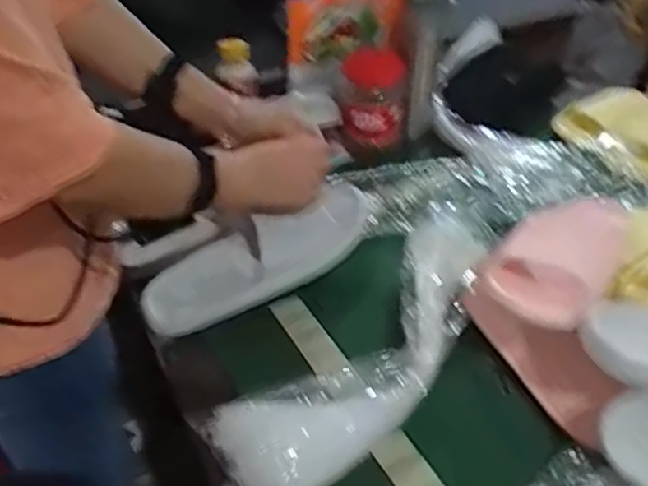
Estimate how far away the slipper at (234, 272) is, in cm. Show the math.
Edge pixels: (141, 309), (368, 211)
Actual size across the line of sight ≈ 28.4 cm
Apparent size = √((368 − 141)² + (309 − 211)²) = 247 px
Focal length ≈ 630 px
Depth = focal length × actual size ÷ apparent size = 630 × 28.4 ÷ 247 = 72.4 cm
